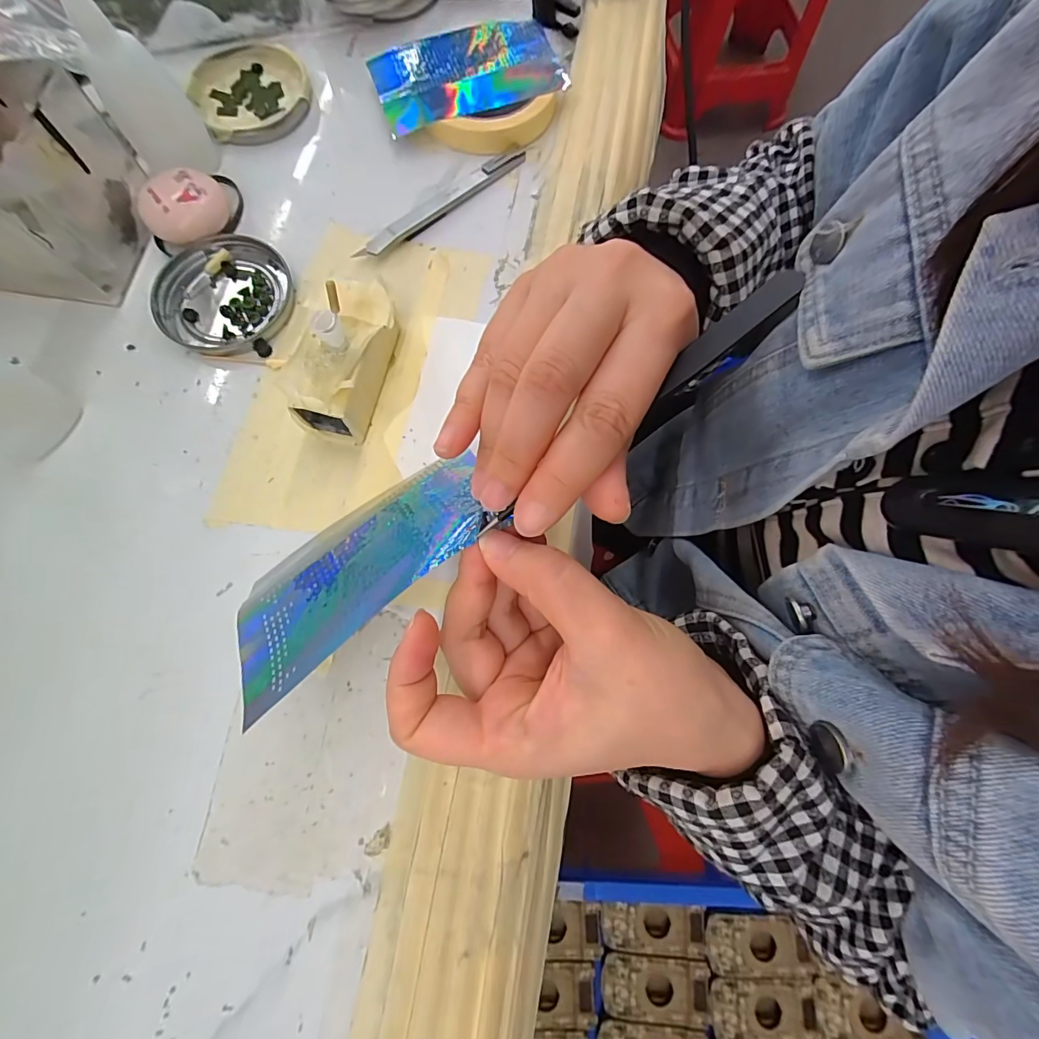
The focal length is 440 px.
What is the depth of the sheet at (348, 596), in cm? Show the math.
Endpoints: (240, 665), (472, 472)
Real span ≈ 12.3 cm
Span in pixels = √((472 − 240)² + (665 − 472)²) = 302 px
Depth = focal length × real span ÷ span in pixels = 440 × 12.3 ÷ 302 = 17.9 cm
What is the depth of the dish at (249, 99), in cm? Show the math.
Endpoints: (186, 91), (312, 91)
Real span ≈ 8.8 cm
Span in pixels = 312 − 186 = 126 px
Depth = focal length × real span ÷ span in pixels = 440 × 8.8 ÷ 126 = 30.7 cm
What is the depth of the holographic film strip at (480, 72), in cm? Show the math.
Endpoints: (379, 99), (554, 50)
Real span ≈ 12.5 cm
Span in pixels = √((554 − 379)² + (99 − 50)²) = 182 px
Depth = focal length × real span ÷ span in pixels = 440 × 12.5 ÷ 182 = 30.2 cm
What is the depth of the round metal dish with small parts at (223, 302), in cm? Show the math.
Endpoints: (150, 295), (294, 295)
Real span ≈ 8.7 cm
Span in pixels = 294 − 150 = 144 px
Depth = focal length × real span ÷ span in pixels = 440 × 8.7 ÷ 144 = 26.6 cm
